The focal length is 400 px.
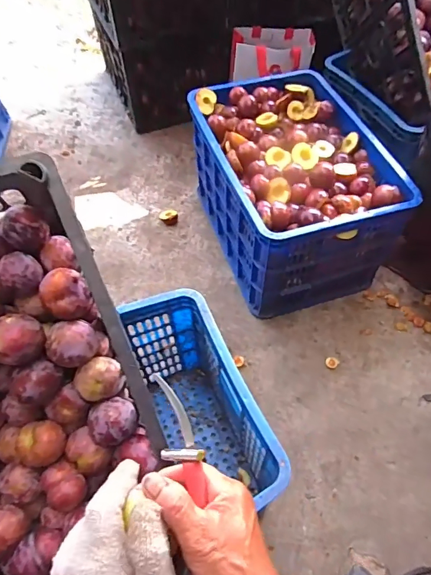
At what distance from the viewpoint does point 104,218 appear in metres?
1.268

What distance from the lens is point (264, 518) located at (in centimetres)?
77.8

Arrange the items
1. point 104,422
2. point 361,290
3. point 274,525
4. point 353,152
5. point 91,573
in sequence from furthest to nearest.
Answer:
point 361,290, point 353,152, point 274,525, point 104,422, point 91,573

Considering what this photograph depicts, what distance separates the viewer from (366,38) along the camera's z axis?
1.126m

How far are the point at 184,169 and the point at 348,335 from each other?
0.776 m

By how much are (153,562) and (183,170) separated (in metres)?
1.249

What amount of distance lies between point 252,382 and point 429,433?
0.415 m

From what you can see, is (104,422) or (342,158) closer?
(104,422)

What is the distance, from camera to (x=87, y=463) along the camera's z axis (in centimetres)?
49.0

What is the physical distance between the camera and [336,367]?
37.72 inches

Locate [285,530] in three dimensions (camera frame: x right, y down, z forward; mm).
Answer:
(139, 480, 760)

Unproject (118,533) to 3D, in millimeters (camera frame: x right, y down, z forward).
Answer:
(-72, 182, 290)

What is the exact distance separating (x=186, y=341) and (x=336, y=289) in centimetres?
43.9

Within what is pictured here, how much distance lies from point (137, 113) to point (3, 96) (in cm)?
59.5

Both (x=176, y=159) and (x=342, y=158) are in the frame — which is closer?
(x=342, y=158)

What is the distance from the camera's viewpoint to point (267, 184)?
90.6 cm

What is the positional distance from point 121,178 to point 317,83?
671 mm

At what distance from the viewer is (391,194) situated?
0.865m

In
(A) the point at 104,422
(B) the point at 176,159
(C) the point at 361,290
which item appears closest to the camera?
(A) the point at 104,422

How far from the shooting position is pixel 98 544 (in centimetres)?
28.8

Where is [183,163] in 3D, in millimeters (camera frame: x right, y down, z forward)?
(-106, -414, 1393)

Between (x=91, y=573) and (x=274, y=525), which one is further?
(x=274, y=525)

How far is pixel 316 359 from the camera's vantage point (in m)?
0.973
